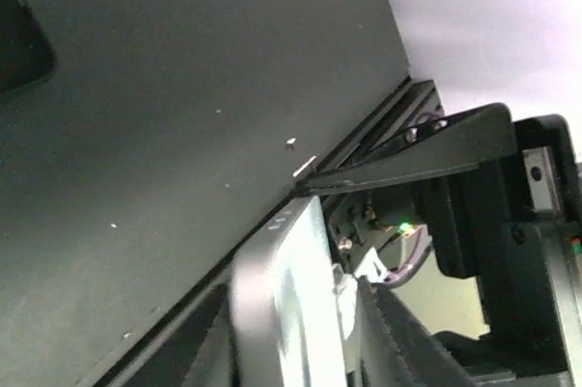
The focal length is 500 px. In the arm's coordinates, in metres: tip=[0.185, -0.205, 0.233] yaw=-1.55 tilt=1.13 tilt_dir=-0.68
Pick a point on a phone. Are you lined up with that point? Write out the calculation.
Phone: at (286, 316)
Spot straight below the gripper: (294, 308)
Error right in the picture ≈ -0.005 m
Error up in the picture ≈ -0.002 m
Picture right, in the arm's axes = (cos(yaw), sin(yaw)) = (cos(-1.55), sin(-1.55)) = (0.021, -1.000)
Picture up, in the arm's axes = (-sin(yaw), cos(yaw)) = (1.000, 0.021)
Move = error right × picture right + error up × picture up = -0.005 × (0.021, -1.000) + (-0.002) × (1.000, 0.021) = (-0.002, 0.005) m
Goal = tip + move = (0.185, -0.205) + (-0.002, 0.005) = (0.183, -0.200) m
Length of the move = √((-0.002)² + 0.005²) = 0.005 m
Lined up (within 0.02 m)? 0.005 < 0.02, so yes
